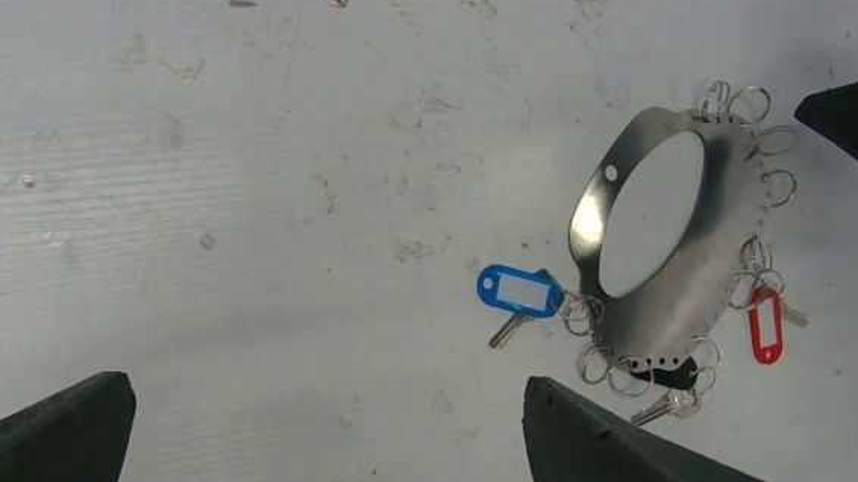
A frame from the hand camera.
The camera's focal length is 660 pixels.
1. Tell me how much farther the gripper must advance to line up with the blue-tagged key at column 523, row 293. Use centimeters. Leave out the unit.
15.0
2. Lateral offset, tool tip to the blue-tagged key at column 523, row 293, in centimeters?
right: 9.7
